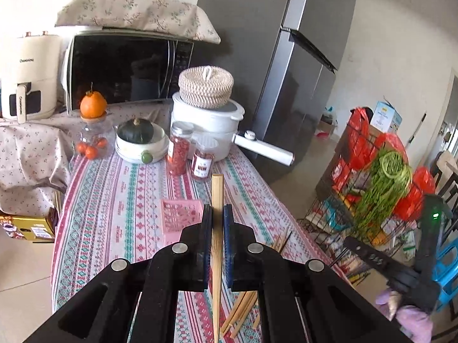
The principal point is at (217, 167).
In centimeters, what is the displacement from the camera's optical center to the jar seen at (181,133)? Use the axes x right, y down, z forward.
[-9.6, -7.4, 49.0]
